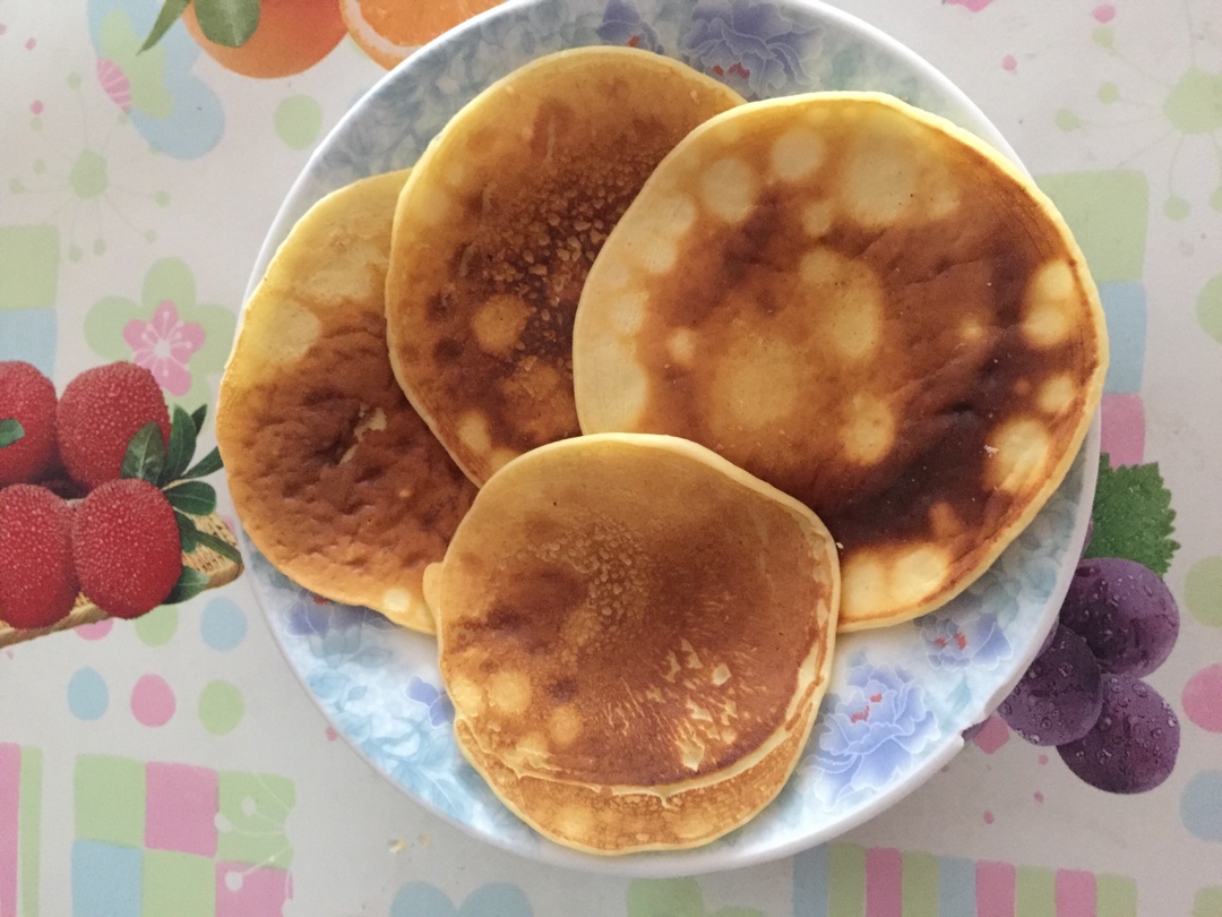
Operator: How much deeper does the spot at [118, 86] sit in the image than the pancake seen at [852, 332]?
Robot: 8.0 centimetres
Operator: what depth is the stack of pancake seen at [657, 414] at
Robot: 31.2 centimetres
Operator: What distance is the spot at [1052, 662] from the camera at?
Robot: 33.6 centimetres
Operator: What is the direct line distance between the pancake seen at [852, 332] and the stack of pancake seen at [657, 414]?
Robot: 5.4 centimetres
